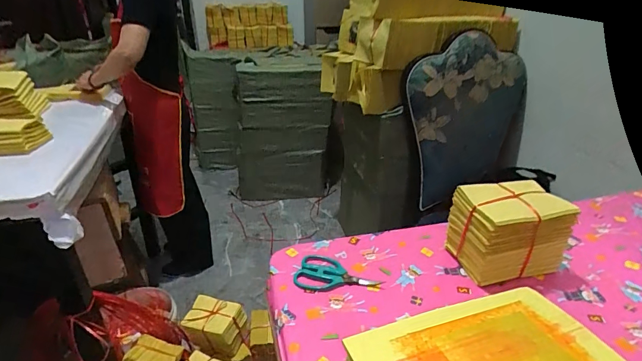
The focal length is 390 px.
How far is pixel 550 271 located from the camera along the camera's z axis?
0.682 metres

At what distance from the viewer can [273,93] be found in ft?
6.642

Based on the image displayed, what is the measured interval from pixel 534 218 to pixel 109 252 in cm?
122.1

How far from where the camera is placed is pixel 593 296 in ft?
2.066

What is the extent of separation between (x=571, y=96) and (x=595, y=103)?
11.3cm

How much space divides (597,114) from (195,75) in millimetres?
2302

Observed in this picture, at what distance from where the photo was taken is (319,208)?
7.059 ft

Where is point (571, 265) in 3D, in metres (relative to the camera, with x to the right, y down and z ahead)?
(0.450, 0.153, 0.693)

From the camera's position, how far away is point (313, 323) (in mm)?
585

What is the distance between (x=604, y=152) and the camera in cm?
112.7

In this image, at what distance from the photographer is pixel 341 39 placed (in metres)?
1.487

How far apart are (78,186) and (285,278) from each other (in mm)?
891

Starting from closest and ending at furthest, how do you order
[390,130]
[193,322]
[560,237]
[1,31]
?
[560,237] < [193,322] < [390,130] < [1,31]

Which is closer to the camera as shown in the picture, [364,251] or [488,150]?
[364,251]

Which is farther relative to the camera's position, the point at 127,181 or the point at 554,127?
the point at 127,181

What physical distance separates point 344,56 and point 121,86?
0.838 m

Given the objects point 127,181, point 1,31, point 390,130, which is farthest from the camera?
point 1,31

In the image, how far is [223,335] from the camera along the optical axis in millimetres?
1179

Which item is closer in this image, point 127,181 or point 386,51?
point 386,51

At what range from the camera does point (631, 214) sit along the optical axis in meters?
0.825

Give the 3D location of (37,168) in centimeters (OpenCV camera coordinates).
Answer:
(-92.4, -3.8, 126.0)

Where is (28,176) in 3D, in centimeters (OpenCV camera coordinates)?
(-95.3, -1.5, 125.7)

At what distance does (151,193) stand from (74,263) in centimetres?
71.4
